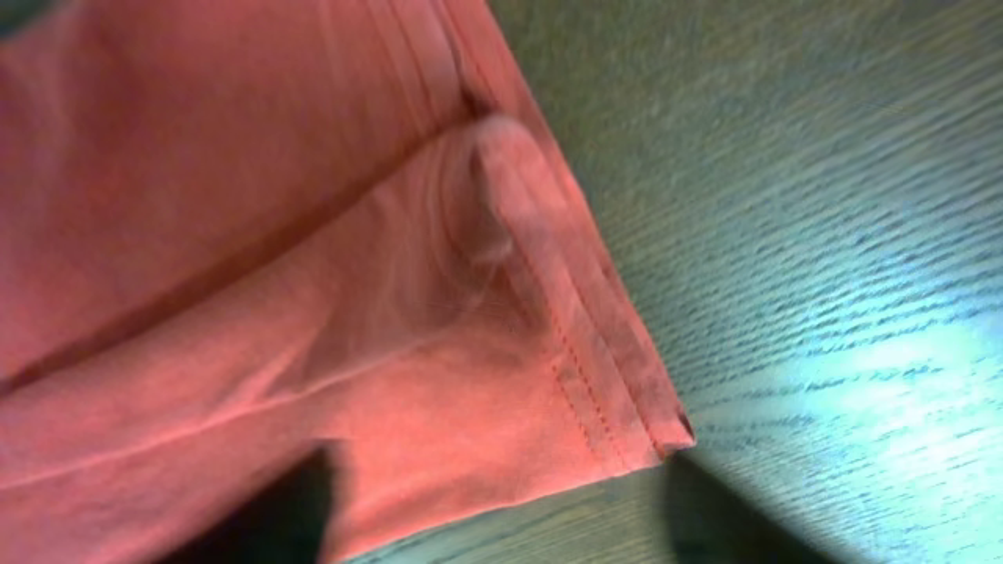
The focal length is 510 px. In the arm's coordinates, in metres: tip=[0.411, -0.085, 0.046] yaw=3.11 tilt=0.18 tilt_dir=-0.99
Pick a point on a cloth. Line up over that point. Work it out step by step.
Cloth: pixel (307, 274)
Where the gripper would land: (516, 355)
Offset right in the image ~ -0.061 m
Offset up in the image ~ 0.020 m
Image right, in the arm's axes = (cos(yaw), sin(yaw)) = (cos(3.11), sin(3.11)) = (-1.000, 0.032)
Image up, in the arm's axes = (-sin(yaw), cos(yaw)) = (-0.032, -1.000)
Move = offset right * image right + offset up * image up = -0.061 * (-1.000, 0.032) + 0.020 * (-0.032, -1.000) = (0.060, -0.022) m
Target = tip + move = (0.411, -0.085) + (0.060, -0.022) = (0.471, -0.107) m
Length of the move = sqrt(0.060**2 + (-0.022)**2) = 0.064 m
Lined up to begin with (within 0.02 m)? 0.064 >= 0.02, so no
